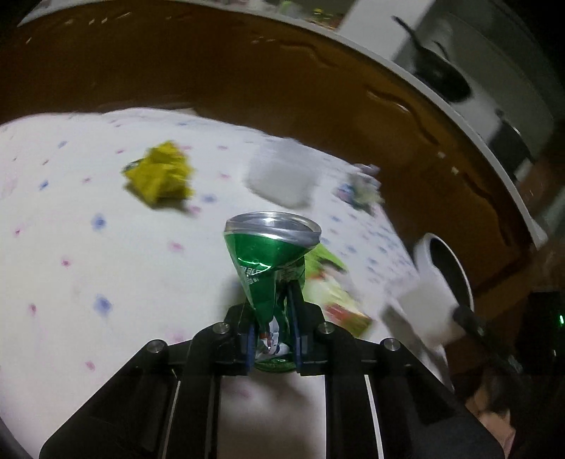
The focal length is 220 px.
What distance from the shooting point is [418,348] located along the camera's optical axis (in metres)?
0.20

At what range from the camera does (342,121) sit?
699mm

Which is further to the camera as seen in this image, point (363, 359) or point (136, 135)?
point (136, 135)

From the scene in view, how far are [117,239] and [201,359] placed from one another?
0.14 meters

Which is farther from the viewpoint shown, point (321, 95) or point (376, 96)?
point (321, 95)

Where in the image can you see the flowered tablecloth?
(71, 247)

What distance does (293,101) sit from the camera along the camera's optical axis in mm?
790

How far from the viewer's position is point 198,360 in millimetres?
59

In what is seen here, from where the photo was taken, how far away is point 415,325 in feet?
0.56

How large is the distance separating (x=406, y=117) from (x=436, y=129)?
0.11 meters

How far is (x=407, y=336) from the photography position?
8.19 inches

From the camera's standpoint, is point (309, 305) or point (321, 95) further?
point (321, 95)

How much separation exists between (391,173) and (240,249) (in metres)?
0.75

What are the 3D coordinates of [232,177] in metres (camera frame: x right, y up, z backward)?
(-0.046, 0.065, -0.246)

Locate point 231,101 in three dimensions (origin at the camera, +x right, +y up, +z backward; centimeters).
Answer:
(-21.6, 69.5, -99.7)

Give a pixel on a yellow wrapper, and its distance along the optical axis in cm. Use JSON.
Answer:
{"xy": [159, 175], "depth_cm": 15.6}

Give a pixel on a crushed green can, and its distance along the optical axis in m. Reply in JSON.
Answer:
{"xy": [270, 261], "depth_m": 0.080}

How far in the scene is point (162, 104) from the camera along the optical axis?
1.07 m

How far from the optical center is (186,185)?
0.18m

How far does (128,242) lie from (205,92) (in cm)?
131.1
